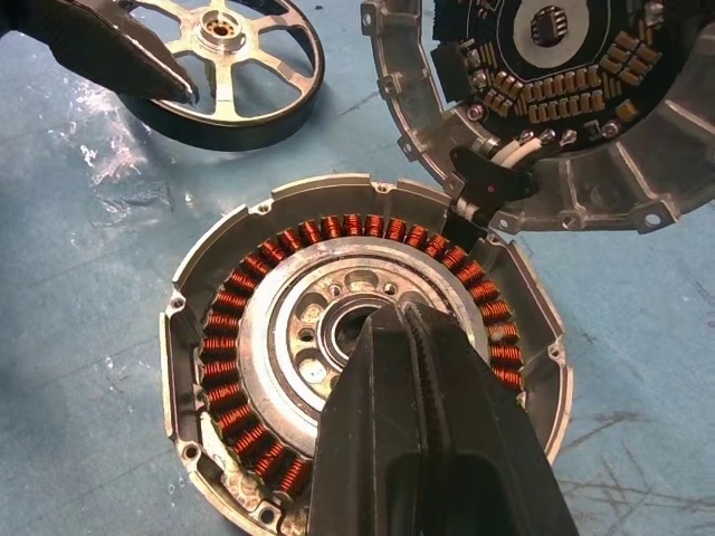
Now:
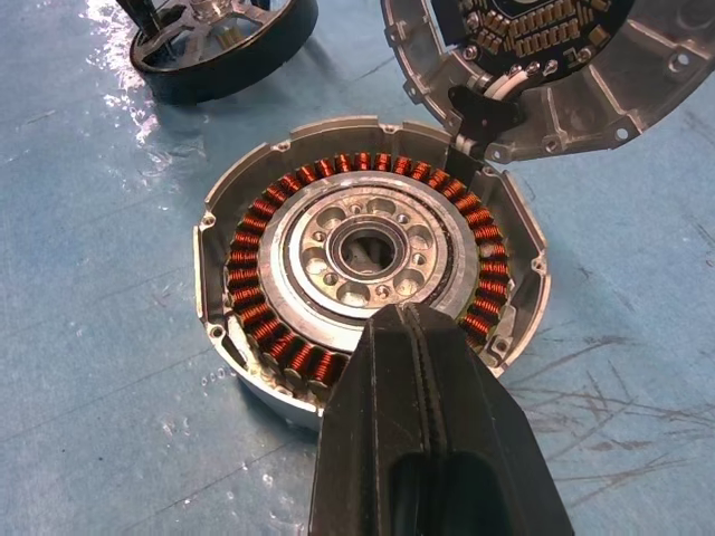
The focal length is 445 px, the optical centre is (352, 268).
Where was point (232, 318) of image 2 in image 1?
[206, 416]
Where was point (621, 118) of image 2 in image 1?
[653, 204]
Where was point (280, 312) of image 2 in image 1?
[266, 416]
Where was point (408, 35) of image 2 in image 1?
[404, 88]
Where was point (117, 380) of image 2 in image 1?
[63, 492]
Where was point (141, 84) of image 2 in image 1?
[92, 117]
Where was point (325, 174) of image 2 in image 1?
[312, 240]
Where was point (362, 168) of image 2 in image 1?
[352, 232]
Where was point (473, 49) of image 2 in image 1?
[478, 109]
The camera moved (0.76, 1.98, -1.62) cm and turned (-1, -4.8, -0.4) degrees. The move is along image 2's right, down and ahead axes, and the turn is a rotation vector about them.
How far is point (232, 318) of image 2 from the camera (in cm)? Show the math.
In image 1: (206, 416)
Lens distortion: small
With the camera's turn undone = (206, 416) rotated by (1, 4.8, 0.4) degrees = (246, 403)
Disparity in y = 403 - 318 = 85 px
Pixels from centre = 403 - 268 = 135 px
Depth = (focal length * move down - pixels from centre * move ahead) / disparity = (445 * 1.98 - 135 * (-1.62)) / 85 = (881.1 - (-218.7)) / 85 = 1099.8 / 85 = 12.9 cm
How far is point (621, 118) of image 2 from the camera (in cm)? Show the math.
In image 1: (653, 204)
Lens distortion: small
With the camera's turn undone = (653, 204) rotated by (1, 4.8, 0.4) degrees = (712, 194)
Disparity in x = 712 - 621 = 91 px
Pixels from centre = 712 - 352 = 360 px
Depth = (focal length * move right - pixels from centre * move ahead) / disparity = (445 * 0.76 - 360 * (-1.62)) / 91 = (338.2 - (-583.2)) / 91 = 921.4 / 91 = 10.1 cm
